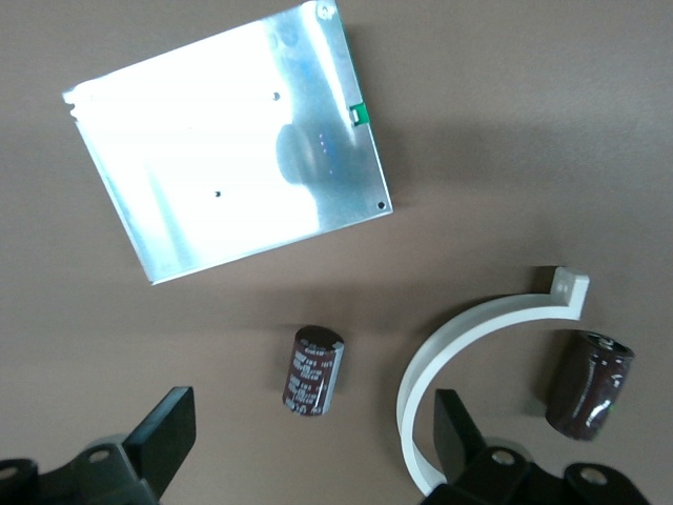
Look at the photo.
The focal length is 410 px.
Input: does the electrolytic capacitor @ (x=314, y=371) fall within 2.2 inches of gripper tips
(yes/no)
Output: No
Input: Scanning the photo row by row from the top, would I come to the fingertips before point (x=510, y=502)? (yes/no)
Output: Yes
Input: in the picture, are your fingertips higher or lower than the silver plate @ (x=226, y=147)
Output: Lower
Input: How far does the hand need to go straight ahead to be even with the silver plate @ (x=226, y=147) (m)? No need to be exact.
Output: Approx. 0.04 meters
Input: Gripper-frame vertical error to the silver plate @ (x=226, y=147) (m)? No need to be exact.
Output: Up by 0.11 meters
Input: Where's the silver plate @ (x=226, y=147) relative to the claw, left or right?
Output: Left
